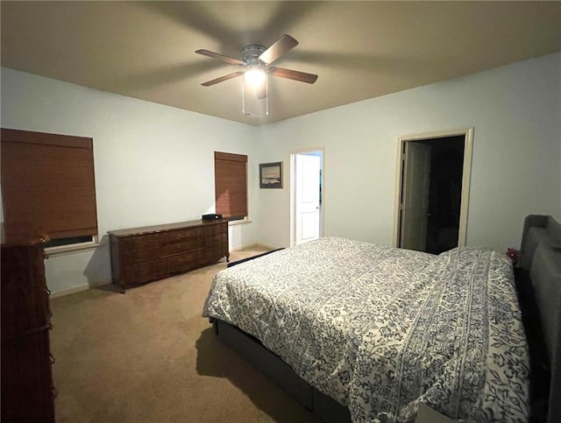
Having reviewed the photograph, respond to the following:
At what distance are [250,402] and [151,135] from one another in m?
3.55

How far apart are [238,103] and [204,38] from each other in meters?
1.61

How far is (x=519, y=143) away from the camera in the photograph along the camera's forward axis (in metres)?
2.43

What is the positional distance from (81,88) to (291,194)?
334cm

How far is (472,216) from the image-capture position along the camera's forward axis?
2779 millimetres

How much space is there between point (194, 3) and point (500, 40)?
8.06 ft

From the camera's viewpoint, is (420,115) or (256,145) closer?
(420,115)

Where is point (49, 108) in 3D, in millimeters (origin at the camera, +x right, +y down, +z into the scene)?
(-2626, -1176, 2727)

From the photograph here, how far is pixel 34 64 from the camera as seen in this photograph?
2387mm

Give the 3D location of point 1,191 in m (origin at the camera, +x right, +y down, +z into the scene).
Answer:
(-2.89, -0.21, 2.49)

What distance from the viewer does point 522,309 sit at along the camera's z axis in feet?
4.47

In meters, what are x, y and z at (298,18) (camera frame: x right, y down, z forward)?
(0.13, -1.42, 1.76)

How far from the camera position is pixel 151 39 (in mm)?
1998

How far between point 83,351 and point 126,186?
2.13 m

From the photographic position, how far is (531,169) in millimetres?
2379

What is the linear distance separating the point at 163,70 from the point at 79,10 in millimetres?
895

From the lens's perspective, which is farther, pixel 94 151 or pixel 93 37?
pixel 94 151

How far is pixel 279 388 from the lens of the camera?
5.42 feet

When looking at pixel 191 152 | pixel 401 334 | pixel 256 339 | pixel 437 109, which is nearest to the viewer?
pixel 401 334

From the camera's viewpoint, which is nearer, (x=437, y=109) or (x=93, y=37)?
(x=93, y=37)

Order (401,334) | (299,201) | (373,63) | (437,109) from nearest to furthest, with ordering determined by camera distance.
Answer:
(401,334), (373,63), (437,109), (299,201)

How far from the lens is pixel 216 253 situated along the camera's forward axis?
397cm

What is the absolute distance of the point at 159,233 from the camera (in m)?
3.29
